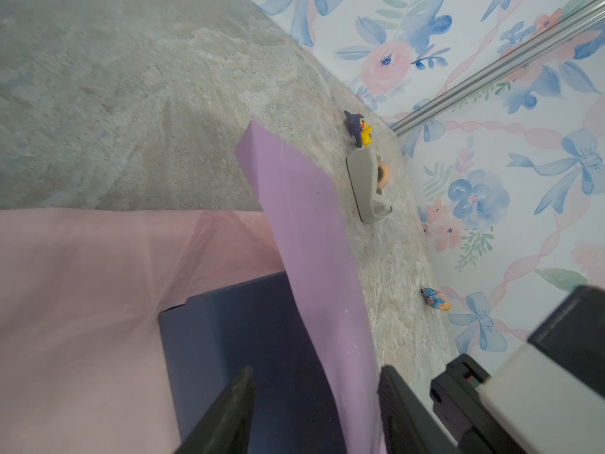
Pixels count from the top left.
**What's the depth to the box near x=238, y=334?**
134 millimeters

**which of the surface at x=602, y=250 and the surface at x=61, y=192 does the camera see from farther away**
The surface at x=602, y=250

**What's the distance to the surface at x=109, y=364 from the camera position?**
153 millimeters

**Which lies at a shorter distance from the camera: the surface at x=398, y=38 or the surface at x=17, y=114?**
The surface at x=17, y=114

